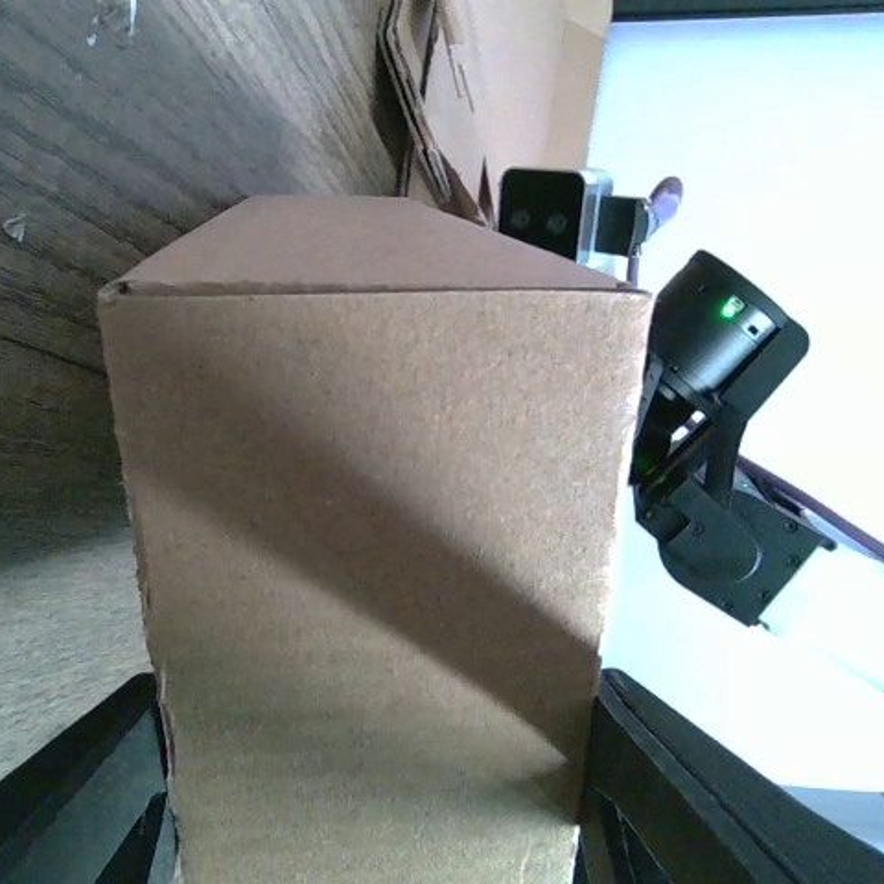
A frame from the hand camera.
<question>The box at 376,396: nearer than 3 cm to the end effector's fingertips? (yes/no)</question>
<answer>No</answer>
